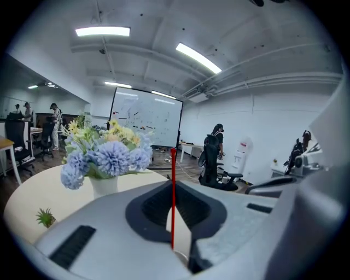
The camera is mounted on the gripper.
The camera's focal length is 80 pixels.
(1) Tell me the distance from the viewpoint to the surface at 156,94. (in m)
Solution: 1.273 metres
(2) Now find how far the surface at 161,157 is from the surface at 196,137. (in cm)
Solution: 193.2 centimetres
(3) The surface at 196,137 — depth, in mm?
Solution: 3906 millimetres
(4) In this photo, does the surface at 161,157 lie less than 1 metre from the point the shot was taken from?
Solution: no
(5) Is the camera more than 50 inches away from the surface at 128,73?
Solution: yes
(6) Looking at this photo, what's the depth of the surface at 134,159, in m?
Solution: 0.134 metres
